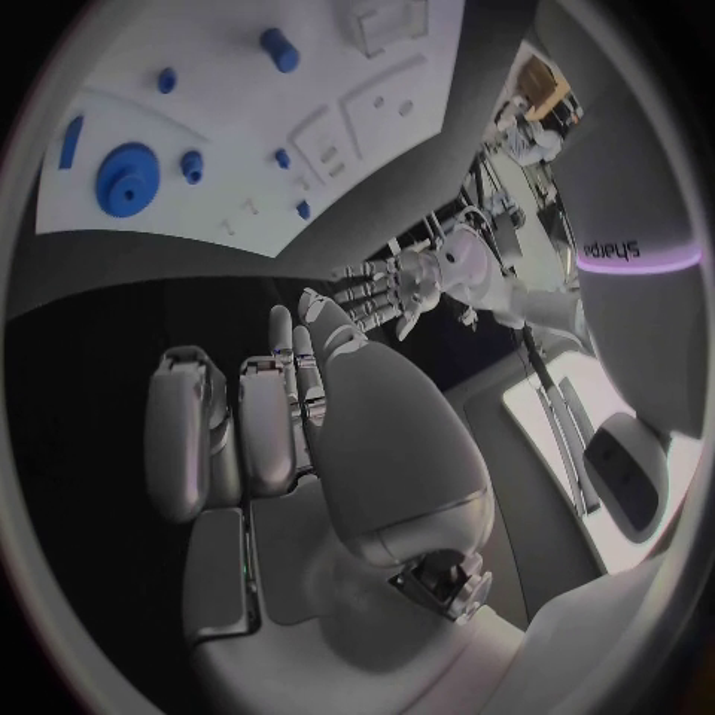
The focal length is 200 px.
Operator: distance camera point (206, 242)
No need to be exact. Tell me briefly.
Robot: Along the camera's viewing axis, point (206, 242) is 0.2 m out.
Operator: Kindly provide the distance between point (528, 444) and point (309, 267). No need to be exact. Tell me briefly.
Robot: The real-world distance between point (528, 444) and point (309, 267) is approximately 2.0 m.
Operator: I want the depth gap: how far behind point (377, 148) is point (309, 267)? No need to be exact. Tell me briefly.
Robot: In this image, point (309, 267) is behind point (377, 148) by roughly 0.3 m.
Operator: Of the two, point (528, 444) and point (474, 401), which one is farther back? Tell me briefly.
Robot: When point (528, 444) and point (474, 401) are compared by camera distance, the farther is point (474, 401).
